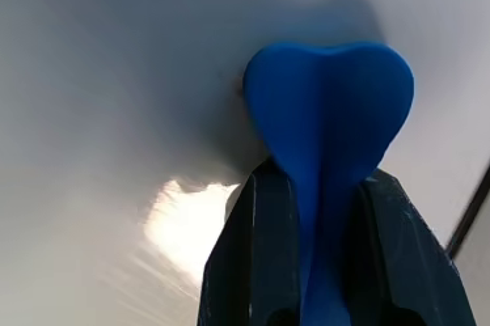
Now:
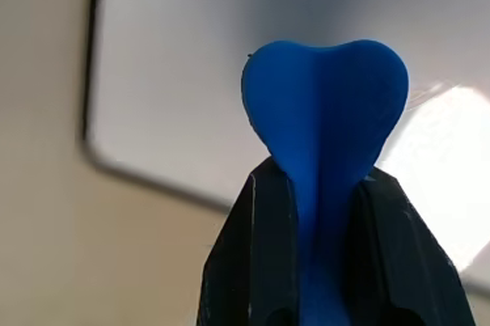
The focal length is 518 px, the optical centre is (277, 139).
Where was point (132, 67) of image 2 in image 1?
out of view
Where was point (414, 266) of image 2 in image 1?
on the gripper
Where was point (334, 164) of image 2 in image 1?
moved
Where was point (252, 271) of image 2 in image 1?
on the gripper
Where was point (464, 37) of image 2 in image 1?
out of view
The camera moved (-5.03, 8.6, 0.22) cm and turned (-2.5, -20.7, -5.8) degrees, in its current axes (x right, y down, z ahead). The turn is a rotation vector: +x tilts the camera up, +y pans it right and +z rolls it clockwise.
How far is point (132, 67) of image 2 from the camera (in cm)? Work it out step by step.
Same point in image 1: out of view, so can't triangulate
Depth by eye ≈ 17.6 cm
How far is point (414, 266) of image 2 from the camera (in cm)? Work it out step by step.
Same point in image 1: it moves with the camera, so can't triangulate
Depth by eye ≈ 8.5 cm
